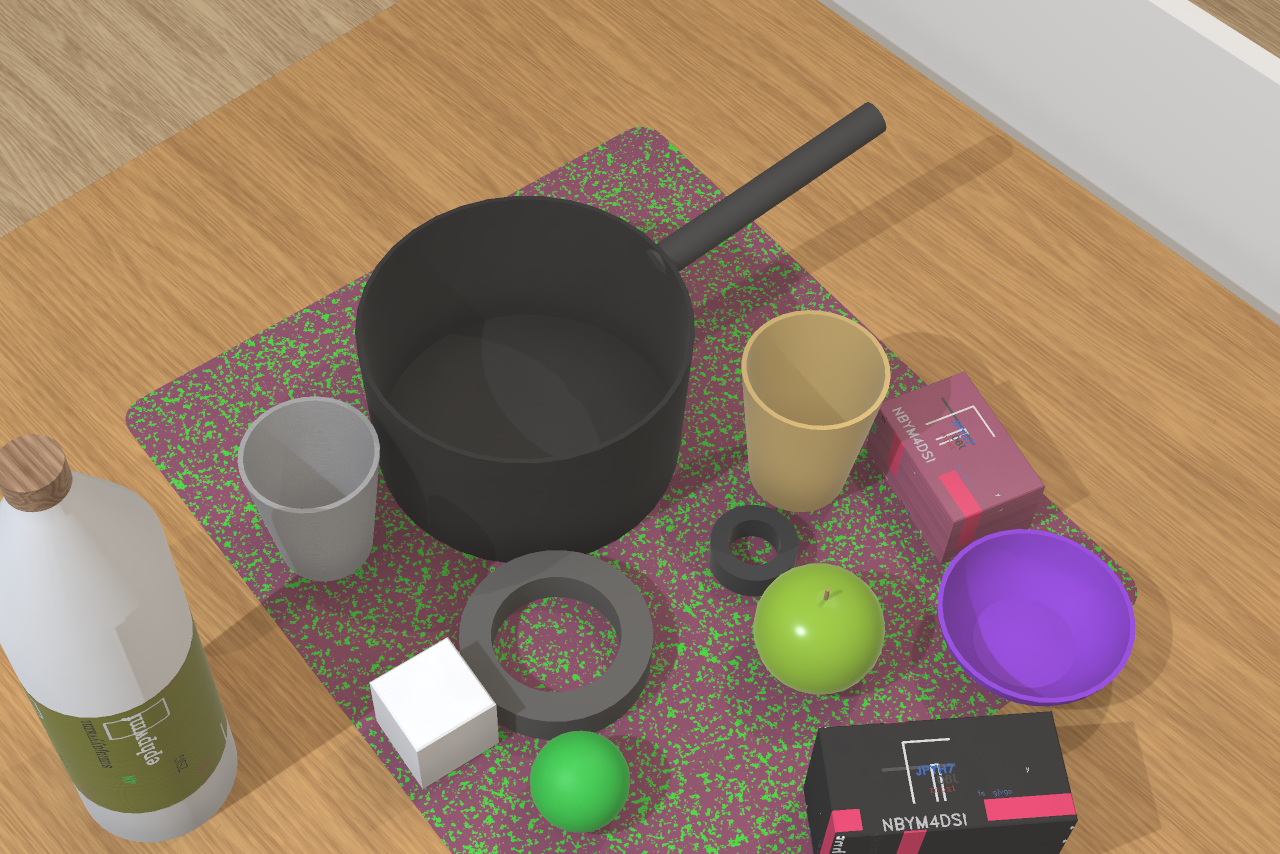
nearer item, the cube at (435, 712) vs the pot at (546, 359):
the cube
camera-to-pixel (795, 415) distance:
1.18 metres
foreground pick, pixel (625, 631) vs pixel (179, 711):
pixel (179, 711)
the bowl at (1035, 617) range from camera:
1.12 metres
measured depth of the cup at (314, 473):
1.13 metres
depth to pixel (564, 320):
1.24 metres
Euclidean the bowl at (1035, 617)–the cube at (435, 712):
0.37 metres
depth order pixel (710, 201) vs pixel (368, 513) - farther:
pixel (710, 201)
